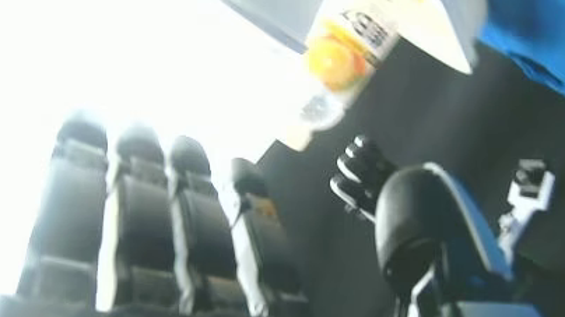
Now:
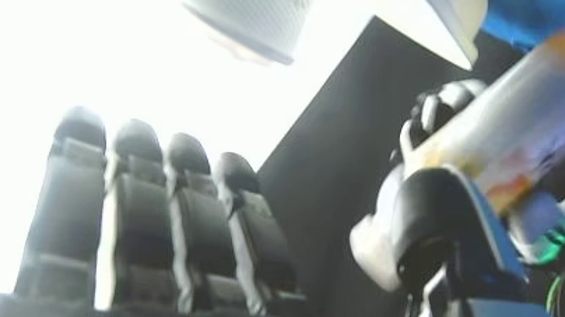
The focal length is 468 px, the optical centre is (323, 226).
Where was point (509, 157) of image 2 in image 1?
moved
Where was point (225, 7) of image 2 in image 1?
out of view
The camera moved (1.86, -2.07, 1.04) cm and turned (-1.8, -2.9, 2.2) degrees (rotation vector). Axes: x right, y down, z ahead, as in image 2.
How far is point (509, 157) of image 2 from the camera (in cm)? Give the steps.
In image 1: it moved, so can't triangulate
Depth by eye: about 27.7 cm
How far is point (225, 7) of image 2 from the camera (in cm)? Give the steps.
In image 1: out of view, so can't triangulate
Depth by eye: about 24.5 cm
